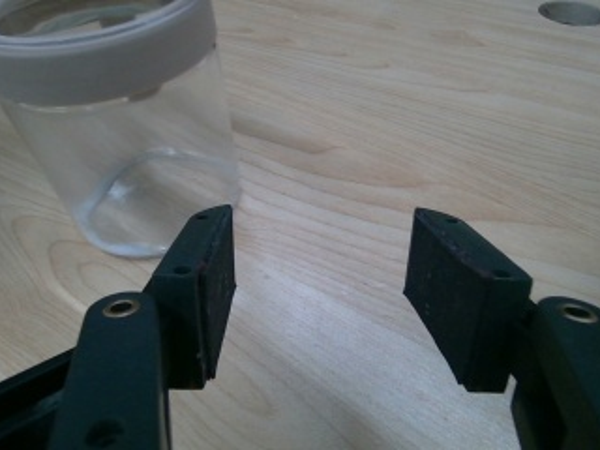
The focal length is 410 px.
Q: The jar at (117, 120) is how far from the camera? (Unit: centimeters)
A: 12.4 cm.
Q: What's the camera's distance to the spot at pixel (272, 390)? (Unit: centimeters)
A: 13.7 cm.
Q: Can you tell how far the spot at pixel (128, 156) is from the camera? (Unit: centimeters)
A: 13.6 cm.
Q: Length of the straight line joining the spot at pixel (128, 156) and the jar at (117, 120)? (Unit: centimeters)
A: 1.5 cm.
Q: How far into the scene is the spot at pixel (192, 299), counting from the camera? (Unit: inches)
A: 2.8 in.
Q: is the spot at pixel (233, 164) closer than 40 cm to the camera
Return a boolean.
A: True
